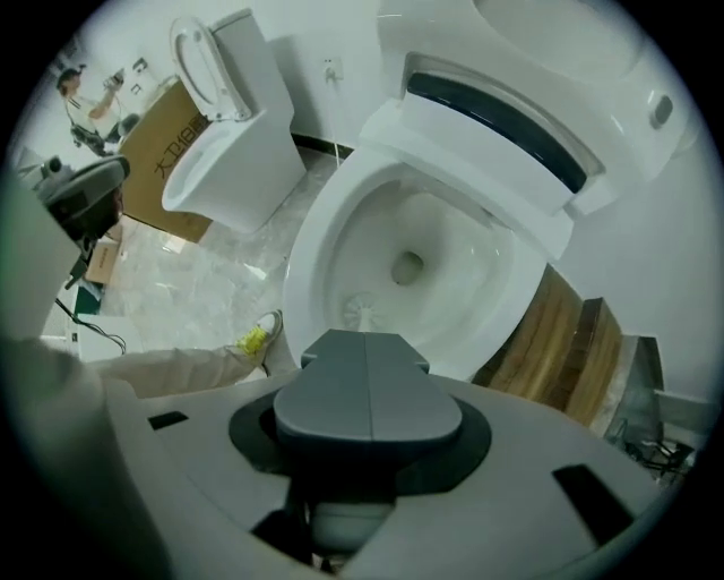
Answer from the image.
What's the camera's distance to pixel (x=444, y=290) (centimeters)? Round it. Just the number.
39

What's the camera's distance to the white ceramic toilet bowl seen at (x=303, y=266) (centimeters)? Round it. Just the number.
25

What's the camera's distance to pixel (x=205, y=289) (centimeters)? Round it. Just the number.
73

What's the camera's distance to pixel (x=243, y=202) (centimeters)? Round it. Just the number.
56

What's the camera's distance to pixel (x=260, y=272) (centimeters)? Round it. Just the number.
71

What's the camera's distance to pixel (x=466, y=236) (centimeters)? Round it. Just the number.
34

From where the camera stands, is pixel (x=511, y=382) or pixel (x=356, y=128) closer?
pixel (x=511, y=382)

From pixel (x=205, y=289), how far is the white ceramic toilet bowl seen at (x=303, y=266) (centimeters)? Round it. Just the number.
90

